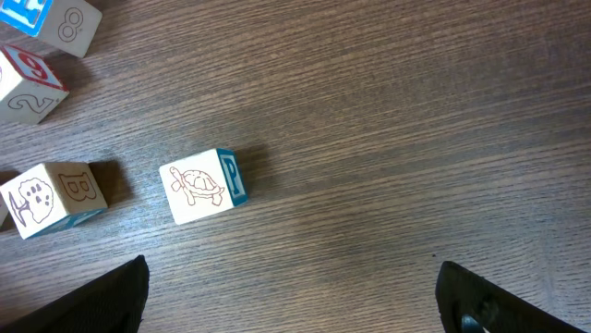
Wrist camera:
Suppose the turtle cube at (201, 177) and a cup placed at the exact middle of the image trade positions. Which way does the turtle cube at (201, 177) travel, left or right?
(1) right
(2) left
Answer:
(1)
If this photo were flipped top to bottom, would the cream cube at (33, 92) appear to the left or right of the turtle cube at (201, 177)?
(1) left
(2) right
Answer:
(1)
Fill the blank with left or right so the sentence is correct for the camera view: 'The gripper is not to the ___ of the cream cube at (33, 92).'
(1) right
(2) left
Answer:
(2)
